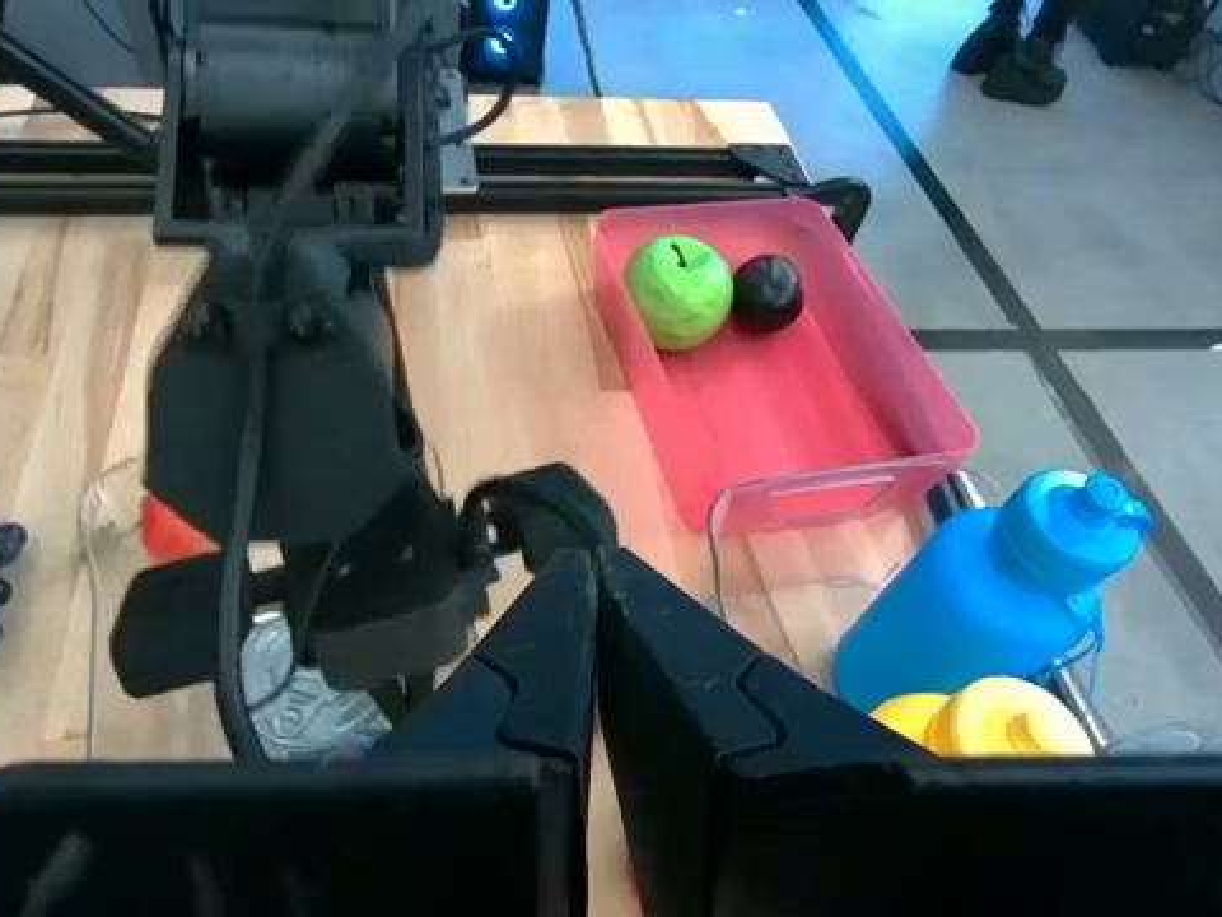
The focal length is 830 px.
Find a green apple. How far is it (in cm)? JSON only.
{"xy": [678, 276], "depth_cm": 56.9}
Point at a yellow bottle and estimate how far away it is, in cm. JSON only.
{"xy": [1001, 717], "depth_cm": 27.2}
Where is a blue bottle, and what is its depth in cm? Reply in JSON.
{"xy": [983, 610], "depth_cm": 35.6}
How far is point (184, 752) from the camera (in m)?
0.42
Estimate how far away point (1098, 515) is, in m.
0.32
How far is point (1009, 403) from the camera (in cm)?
182.8
